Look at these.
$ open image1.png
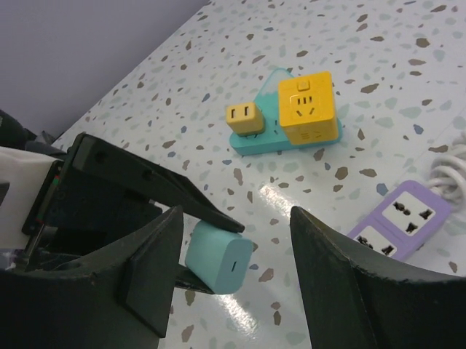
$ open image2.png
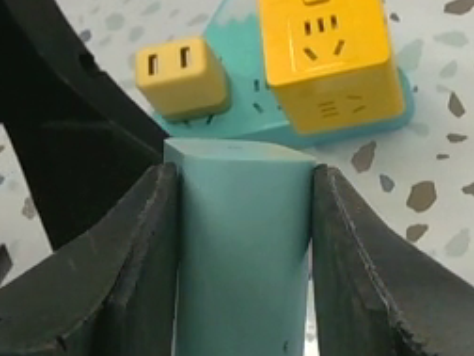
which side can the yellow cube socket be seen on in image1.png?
right

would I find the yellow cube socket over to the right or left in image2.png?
right

